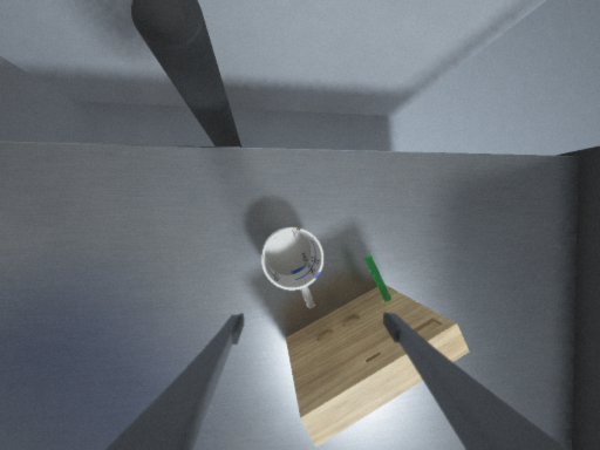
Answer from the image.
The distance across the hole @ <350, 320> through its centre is 2.8 centimeters.
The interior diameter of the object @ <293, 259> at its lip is 7.4 centimeters.
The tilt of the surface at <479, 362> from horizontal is 0 deg.
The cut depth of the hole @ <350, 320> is 0.7 centimeters.
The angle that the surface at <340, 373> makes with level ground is 90 deg.
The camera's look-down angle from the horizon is 82 deg.
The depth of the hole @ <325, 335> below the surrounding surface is 0.6 centimeters.
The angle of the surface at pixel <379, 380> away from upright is 90 deg.
